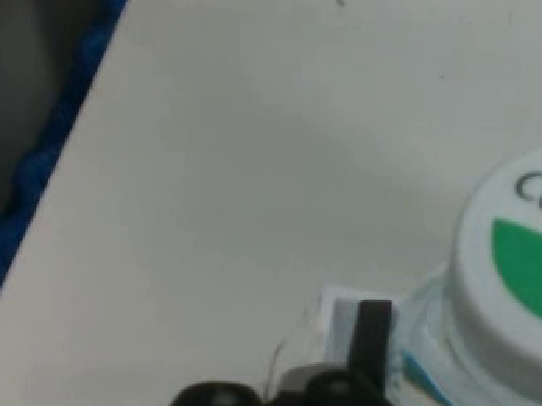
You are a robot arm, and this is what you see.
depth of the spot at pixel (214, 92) I'd say 39.2 cm.
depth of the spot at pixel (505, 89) I'd say 37.7 cm.
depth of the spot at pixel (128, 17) I'd say 41.5 cm.
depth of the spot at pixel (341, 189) I'd say 36.5 cm.
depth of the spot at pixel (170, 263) I'd say 36.0 cm.
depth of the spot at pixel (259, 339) I'd say 34.2 cm.
